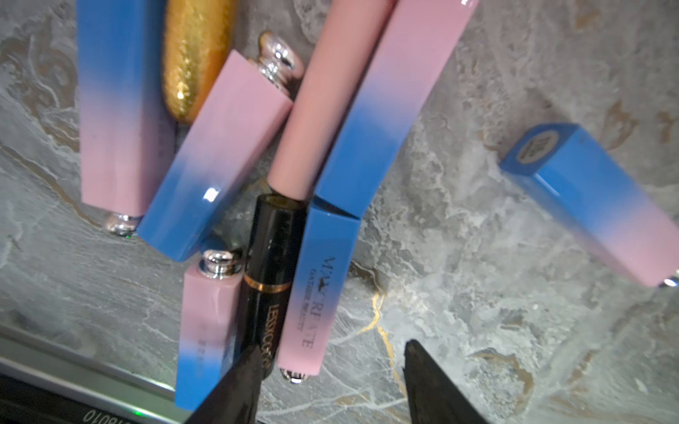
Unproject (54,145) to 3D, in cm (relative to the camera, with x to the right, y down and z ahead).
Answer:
(-11.1, -2.7, 9.4)

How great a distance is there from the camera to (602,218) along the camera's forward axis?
8.1 centimetres

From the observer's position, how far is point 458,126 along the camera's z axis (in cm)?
9.0

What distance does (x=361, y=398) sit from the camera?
0.434ft

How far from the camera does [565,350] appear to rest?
12.1cm

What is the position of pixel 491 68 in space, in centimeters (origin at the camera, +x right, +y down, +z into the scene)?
(5.6, -5.0, 8.5)

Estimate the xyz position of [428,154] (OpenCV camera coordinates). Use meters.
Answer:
(0.038, -0.023, 0.093)

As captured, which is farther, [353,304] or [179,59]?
[353,304]

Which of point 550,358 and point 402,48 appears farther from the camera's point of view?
point 550,358

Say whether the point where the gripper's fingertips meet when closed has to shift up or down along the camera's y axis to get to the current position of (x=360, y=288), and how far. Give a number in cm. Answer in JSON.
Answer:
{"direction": "up", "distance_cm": 1.9}

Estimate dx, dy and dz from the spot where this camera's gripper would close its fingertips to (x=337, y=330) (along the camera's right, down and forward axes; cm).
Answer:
(0.2, 0.3, 2.4)

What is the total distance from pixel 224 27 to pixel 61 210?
0.103 metres

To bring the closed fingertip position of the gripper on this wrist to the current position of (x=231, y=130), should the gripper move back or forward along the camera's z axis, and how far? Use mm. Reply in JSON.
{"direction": "back", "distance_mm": 21}

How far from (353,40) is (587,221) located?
0.096m

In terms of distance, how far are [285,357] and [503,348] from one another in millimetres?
109

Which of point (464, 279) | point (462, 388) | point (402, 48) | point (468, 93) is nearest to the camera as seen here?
point (402, 48)

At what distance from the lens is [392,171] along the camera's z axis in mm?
95

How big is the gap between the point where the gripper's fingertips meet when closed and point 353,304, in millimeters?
24

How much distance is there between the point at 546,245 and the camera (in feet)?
0.342

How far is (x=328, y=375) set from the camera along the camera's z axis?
12.7 cm

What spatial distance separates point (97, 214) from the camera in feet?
0.336

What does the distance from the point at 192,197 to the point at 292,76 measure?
0.164ft

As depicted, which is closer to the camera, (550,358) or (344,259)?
(344,259)

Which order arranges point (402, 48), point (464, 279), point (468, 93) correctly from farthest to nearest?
point (464, 279) > point (468, 93) > point (402, 48)

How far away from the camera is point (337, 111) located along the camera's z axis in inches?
2.95

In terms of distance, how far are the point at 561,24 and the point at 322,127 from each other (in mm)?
88

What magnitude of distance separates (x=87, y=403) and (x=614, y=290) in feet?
0.926
